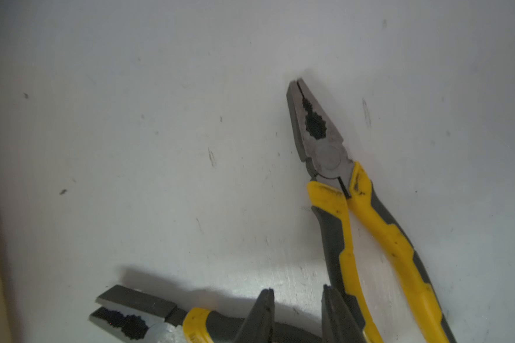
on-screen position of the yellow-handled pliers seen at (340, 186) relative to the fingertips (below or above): above
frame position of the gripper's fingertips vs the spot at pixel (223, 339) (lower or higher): higher
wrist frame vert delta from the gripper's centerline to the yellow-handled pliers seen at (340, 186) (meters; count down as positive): -0.036
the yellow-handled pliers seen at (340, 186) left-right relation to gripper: right
